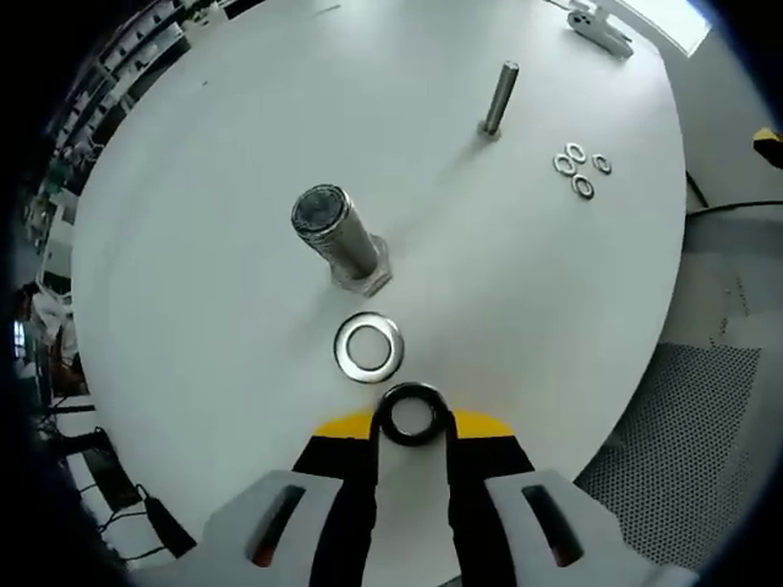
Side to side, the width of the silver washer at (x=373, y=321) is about 1.4 in.
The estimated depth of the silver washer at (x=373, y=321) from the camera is 5.2 in.
